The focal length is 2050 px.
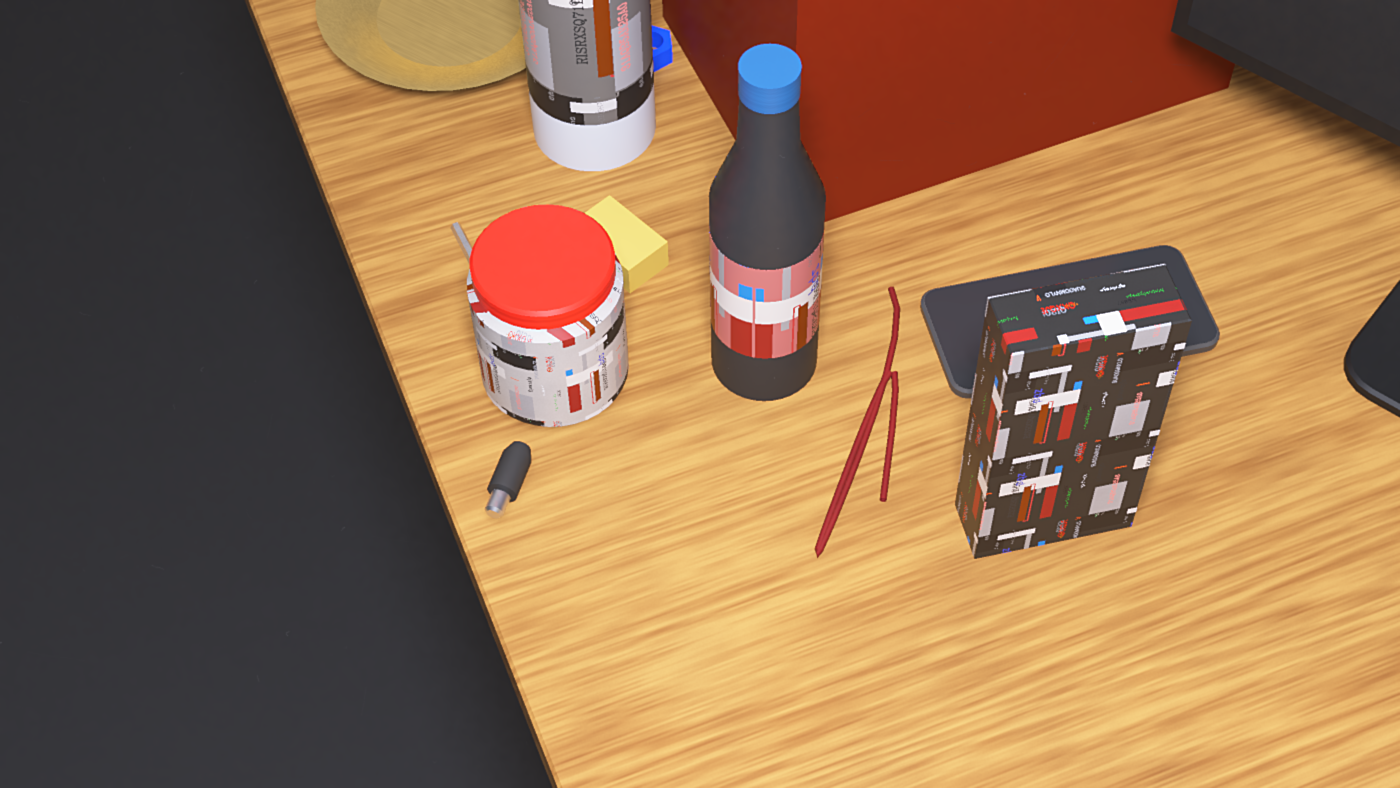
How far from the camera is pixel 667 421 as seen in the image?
3.725 ft

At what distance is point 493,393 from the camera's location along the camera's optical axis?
3.699 feet

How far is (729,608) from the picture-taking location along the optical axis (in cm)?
106.5

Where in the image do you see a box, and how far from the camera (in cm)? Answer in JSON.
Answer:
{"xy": [1068, 408], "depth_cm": 98.2}

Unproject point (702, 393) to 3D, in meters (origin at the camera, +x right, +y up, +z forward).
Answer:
(0.001, 0.000, 1.146)

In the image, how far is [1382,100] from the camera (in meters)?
1.095

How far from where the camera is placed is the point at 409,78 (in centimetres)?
127.2

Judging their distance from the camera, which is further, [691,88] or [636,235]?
[691,88]

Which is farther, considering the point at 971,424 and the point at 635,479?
the point at 635,479

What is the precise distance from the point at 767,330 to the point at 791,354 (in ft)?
0.097

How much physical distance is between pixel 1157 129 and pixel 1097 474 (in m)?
0.311

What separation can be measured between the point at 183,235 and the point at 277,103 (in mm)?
200

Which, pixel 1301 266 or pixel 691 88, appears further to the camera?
pixel 691 88

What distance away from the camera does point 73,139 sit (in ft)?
7.172

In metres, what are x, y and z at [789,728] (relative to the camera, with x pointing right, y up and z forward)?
(0.045, -0.167, 1.024)

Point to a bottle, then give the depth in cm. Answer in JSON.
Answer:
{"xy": [766, 238], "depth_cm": 103.0}

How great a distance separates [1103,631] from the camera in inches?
41.50

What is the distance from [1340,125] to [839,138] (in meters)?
0.329

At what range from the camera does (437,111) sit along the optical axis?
4.188 ft
